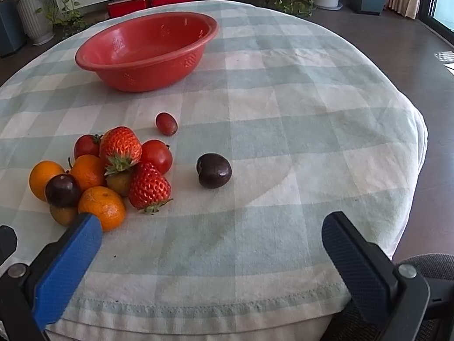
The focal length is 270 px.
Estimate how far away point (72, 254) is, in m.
0.08
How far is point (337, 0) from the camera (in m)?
1.81
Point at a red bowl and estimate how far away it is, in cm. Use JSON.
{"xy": [133, 65], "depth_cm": 26.6}
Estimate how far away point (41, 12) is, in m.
1.79
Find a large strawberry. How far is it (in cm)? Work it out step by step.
Pixel: (121, 148)
Opposite edges: (99, 157), (139, 141)
Span in pixels = √((139 - 99)² + (157 - 141)²) = 43 px
Actual span ≈ 3.4 cm
Depth = focal length · actual span / span in pixels = 270 · 3.4 / 43 = 21.3 cm
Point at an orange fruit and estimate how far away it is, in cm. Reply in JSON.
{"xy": [101, 202], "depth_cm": 18.6}
